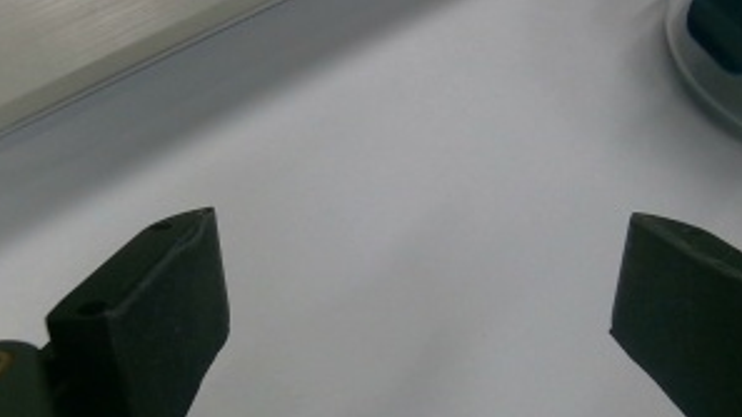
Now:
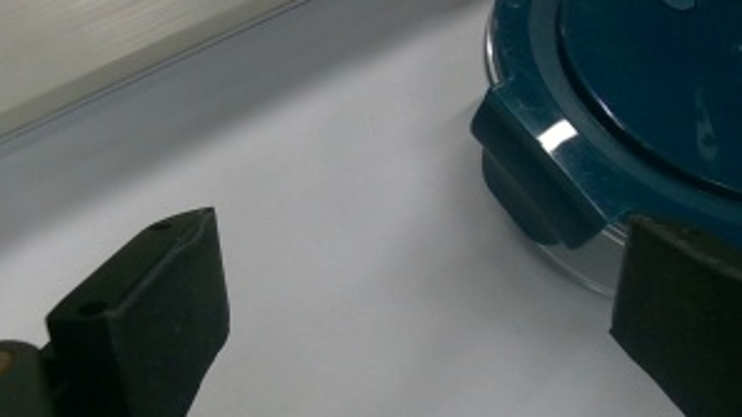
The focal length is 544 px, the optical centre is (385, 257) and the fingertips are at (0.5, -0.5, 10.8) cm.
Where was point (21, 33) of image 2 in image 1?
out of view
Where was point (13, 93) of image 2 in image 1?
out of view
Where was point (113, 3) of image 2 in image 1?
[72, 13]
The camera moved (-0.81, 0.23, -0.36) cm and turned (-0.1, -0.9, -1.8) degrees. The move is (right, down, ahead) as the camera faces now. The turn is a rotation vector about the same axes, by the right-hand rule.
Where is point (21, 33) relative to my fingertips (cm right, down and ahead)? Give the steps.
In image 1: out of view, so can't triangulate
Estimated depth ≈ 22.0 cm
Right of the camera ≈ -14.9 cm
Down from the camera ≈ -9.2 cm
From the fingertips = (right, down, depth) − fingertips = (-14.9, -9.2, 22.0) − (0.5, -0.5, 10.8) = (-15.4, -8.7, 11.2) cm
Is that point where the fingertips would close? no
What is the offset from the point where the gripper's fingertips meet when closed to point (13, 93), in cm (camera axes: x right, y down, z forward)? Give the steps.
In image 1: out of view, so can't triangulate
Estimated depth ≈ 20.7 cm
Right of the camera ≈ -14.3 cm
Down from the camera ≈ -6.3 cm
From the fingertips = (right, down, depth) − fingertips = (-14.3, -6.3, 20.7) − (0.5, -0.5, 10.8) = (-14.8, -5.8, 9.9) cm
Is that point where the fingertips would close? no
